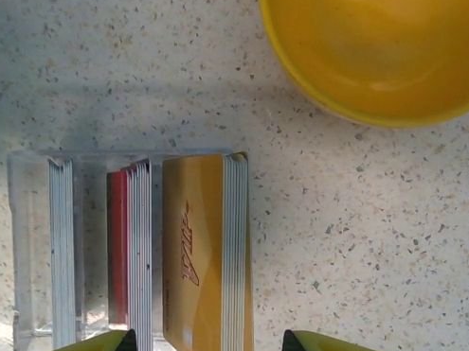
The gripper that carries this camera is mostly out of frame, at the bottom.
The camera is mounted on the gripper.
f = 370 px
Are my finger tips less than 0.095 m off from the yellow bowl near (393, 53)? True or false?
false
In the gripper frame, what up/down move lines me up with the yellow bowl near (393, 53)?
0.062 m up
